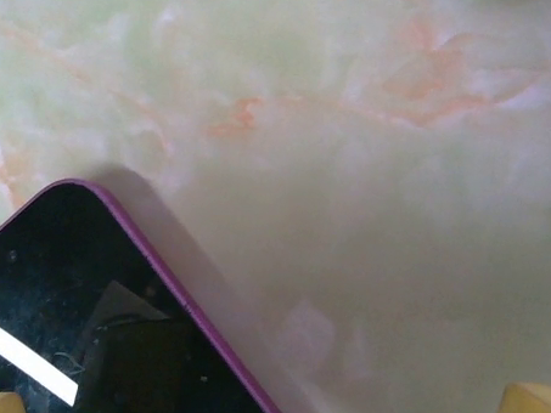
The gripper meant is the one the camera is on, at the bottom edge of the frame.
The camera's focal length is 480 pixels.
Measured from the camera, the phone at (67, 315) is 4.4 in away.
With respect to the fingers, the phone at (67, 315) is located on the left.
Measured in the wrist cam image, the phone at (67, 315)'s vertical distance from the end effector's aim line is 0.2 in up.
